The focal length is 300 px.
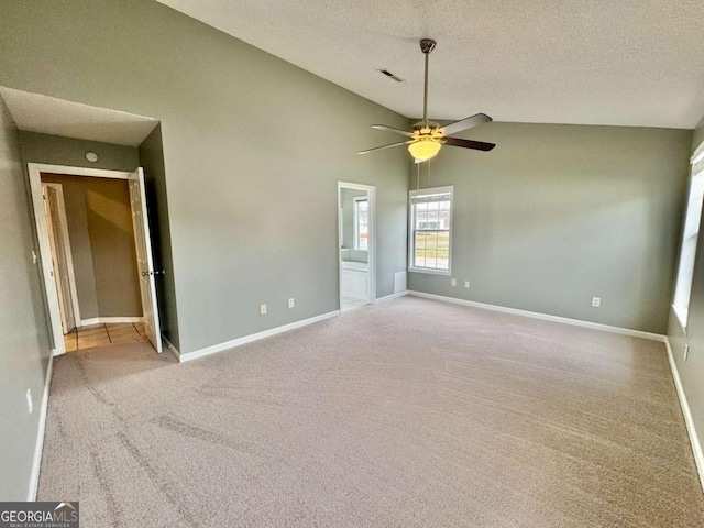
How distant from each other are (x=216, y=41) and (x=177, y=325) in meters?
3.00

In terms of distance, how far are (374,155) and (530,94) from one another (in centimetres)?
243

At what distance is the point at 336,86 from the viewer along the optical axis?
14.2 feet

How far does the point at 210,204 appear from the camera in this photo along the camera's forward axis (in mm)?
3305

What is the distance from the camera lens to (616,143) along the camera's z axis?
3.79 meters

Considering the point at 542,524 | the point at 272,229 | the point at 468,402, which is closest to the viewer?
the point at 542,524

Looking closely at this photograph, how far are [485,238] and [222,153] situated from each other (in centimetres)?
407

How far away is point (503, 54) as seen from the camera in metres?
2.45

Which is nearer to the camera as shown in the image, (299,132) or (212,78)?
(212,78)

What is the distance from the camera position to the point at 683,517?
1505mm

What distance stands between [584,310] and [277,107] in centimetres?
491

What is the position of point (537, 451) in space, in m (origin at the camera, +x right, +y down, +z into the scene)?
(1.19, 1.21, 1.95)

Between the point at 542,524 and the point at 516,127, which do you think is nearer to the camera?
the point at 542,524

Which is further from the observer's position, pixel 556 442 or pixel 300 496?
pixel 556 442

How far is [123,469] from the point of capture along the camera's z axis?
183 cm

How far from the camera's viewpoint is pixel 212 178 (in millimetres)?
3301

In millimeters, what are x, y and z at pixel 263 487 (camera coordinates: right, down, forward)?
(-493, 1246, 1688)

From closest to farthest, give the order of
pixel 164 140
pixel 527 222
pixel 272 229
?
pixel 164 140 < pixel 272 229 < pixel 527 222

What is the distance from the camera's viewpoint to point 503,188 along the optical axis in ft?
15.5

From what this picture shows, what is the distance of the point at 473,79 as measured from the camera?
3.06 m

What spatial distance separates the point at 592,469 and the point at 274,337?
3.24 meters

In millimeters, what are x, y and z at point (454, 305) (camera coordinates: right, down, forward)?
(1822, 731, 5375)

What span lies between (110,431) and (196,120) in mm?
2839
